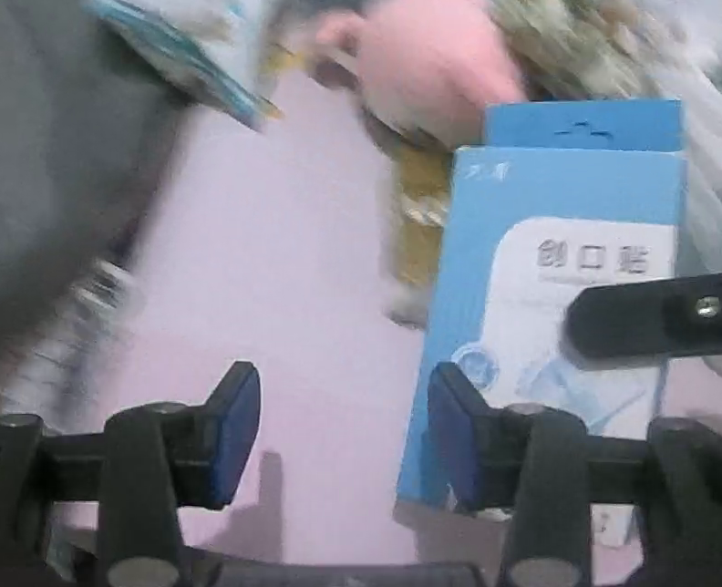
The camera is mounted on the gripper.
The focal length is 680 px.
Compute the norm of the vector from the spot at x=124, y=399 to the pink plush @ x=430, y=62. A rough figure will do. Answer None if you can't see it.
18 centimetres
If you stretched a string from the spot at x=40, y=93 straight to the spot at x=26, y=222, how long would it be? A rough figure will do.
6 centimetres
